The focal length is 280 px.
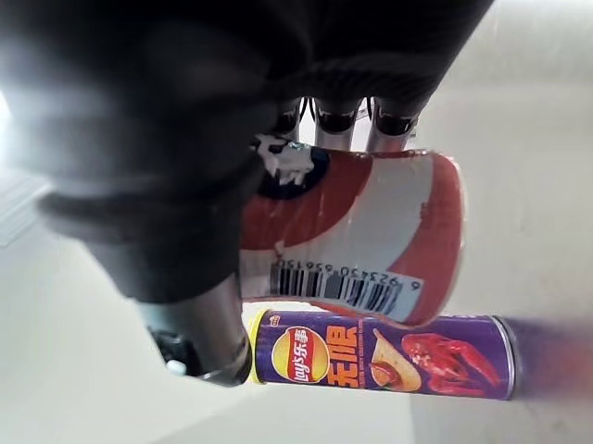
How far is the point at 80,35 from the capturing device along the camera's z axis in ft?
0.117

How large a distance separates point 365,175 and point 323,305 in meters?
0.044

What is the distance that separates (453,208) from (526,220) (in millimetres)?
174

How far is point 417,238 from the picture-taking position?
0.274ft

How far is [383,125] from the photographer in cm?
12.5

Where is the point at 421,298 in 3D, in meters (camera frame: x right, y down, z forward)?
(0.041, 0.020, 0.087)

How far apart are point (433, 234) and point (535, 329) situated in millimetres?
156

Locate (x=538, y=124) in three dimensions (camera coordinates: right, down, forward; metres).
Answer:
(0.202, -0.087, 0.226)

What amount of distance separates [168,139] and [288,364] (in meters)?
0.169

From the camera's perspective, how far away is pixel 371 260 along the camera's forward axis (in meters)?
0.085

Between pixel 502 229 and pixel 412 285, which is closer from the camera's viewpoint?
pixel 412 285

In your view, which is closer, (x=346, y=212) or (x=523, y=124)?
(x=346, y=212)

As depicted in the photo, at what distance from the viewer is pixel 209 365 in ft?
0.273

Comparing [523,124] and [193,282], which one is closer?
[193,282]

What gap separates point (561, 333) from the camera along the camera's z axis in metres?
0.163

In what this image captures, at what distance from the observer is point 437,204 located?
3.30 inches

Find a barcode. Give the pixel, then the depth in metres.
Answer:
(338, 286), 0.088 metres

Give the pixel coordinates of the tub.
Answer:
[380,355]

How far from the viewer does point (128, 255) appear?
5.8 cm
